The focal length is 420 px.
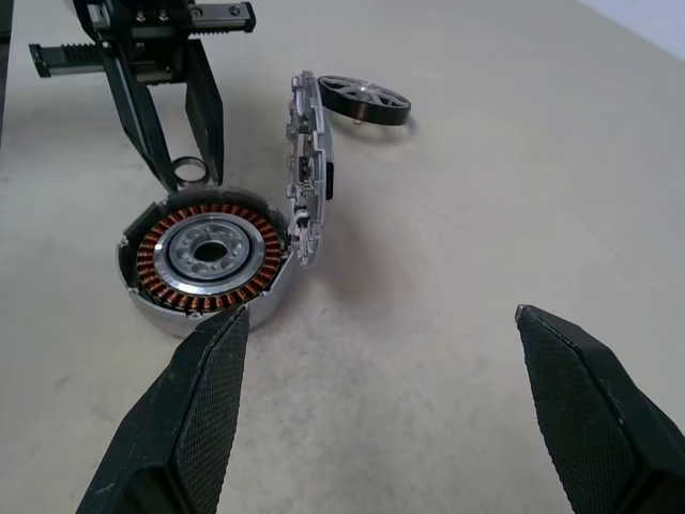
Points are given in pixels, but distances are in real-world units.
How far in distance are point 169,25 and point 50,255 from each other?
138 millimetres

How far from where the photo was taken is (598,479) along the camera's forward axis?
0.228 ft

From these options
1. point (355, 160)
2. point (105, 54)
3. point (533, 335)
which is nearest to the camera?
point (533, 335)

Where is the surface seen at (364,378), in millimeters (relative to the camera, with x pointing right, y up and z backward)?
(14, -58, -205)

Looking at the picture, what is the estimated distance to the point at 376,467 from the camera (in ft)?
0.588

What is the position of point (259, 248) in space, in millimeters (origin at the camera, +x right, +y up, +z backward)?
(-40, 5, -226)

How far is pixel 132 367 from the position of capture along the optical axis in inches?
7.67

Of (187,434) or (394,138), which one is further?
(394,138)

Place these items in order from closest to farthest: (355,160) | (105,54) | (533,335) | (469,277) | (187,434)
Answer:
(187,434) < (533,335) < (105,54) < (469,277) < (355,160)

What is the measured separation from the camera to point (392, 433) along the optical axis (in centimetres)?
19.0

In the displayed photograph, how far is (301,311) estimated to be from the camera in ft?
0.743

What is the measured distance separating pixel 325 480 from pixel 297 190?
0.448 ft

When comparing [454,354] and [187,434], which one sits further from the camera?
[454,354]

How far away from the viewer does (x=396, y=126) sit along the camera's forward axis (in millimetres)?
363

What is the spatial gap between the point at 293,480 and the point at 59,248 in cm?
18.0

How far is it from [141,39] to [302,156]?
0.313 feet

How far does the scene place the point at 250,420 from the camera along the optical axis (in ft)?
0.610

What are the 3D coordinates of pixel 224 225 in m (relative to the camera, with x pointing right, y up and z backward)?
(-0.061, 0.018, -0.232)

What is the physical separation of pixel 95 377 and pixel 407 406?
14.3 centimetres

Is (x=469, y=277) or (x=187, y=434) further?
(x=469, y=277)

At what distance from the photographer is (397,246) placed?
266 millimetres

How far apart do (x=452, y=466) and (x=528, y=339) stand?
11.1 cm

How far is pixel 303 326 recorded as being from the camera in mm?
220
